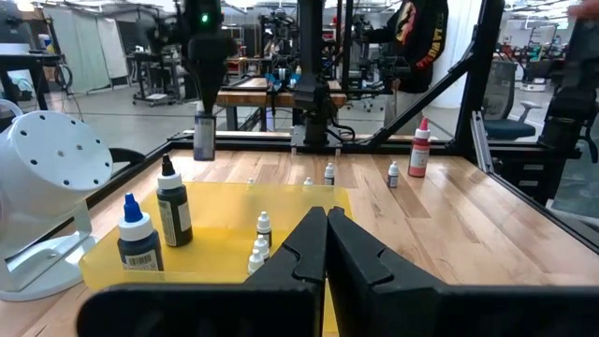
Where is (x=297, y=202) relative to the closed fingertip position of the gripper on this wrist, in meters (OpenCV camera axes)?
(-0.017, 0.024, 0.312)

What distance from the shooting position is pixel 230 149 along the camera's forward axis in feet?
2.595

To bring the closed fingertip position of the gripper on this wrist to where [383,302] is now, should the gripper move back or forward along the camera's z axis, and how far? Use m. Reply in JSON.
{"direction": "back", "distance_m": 0.056}

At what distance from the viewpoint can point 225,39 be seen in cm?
40.9

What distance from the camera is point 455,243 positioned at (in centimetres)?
40.7

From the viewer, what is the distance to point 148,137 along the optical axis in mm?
3076

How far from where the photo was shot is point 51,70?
13.270 ft

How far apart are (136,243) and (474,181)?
60.1 centimetres

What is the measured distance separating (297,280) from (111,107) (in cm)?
516.9

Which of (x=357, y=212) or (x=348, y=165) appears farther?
(x=348, y=165)

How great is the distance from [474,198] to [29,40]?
4.627m

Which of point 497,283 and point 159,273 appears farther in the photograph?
point 497,283

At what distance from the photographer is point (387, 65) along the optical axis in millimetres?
1692

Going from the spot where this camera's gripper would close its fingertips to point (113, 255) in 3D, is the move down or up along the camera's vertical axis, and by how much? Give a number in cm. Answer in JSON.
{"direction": "down", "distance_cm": 5.8}

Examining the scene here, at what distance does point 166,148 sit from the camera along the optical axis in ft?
2.441

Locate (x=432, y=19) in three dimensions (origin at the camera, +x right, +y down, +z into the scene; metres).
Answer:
(0.687, -0.802, 1.579)

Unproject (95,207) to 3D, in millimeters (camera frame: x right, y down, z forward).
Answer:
(-340, 59, 495)

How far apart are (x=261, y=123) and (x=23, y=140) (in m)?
1.716

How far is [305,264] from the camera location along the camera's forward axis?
0.212 feet

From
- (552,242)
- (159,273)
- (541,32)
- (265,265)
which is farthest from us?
(541,32)

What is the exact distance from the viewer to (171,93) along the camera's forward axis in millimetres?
4701

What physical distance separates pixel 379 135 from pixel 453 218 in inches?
13.33

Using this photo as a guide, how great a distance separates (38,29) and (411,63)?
4117 millimetres

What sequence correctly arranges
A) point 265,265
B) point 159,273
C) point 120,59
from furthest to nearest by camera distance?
point 120,59 > point 159,273 > point 265,265

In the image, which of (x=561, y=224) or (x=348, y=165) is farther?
(x=348, y=165)

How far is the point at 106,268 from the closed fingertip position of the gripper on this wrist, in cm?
24.1

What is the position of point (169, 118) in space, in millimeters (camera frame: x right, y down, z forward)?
(-1670, -675, 3815)
